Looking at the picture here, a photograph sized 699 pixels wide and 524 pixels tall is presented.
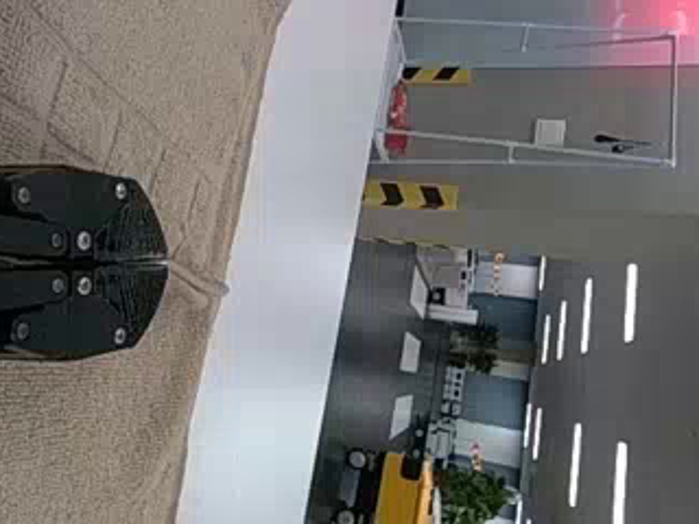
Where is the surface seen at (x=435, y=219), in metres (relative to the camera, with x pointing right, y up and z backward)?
(0.434, 0.216, -2.433)

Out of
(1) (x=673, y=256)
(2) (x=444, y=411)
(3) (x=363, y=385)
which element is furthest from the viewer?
(2) (x=444, y=411)

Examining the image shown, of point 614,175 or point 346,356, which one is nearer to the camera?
point 614,175

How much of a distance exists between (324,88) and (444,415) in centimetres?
1464.2

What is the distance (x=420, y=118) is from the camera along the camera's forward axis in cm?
230.7

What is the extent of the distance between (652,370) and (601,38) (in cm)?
411.2

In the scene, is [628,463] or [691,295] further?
[628,463]

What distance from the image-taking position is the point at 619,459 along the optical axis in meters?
5.564

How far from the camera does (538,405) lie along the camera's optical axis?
39.157 feet

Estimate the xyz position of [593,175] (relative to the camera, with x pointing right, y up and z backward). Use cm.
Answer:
(102.5, 36.4, -204.0)

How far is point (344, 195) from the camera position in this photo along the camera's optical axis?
0.531 meters

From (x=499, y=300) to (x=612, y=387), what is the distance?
8161 mm

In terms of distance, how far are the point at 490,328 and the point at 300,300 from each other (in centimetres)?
1466.6

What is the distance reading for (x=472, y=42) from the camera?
2.265 m

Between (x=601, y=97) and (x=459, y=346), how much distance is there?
42.331 feet

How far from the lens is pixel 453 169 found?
219.4 centimetres

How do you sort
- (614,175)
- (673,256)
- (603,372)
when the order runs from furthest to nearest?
(603,372)
(673,256)
(614,175)

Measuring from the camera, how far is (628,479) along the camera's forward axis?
5.304 meters

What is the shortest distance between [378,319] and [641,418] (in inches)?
117.82

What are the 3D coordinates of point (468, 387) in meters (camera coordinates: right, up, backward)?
(3.524, -3.739, -14.294)

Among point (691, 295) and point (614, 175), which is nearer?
point (614, 175)

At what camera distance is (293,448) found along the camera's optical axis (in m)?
0.470

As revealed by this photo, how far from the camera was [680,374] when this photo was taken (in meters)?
4.331
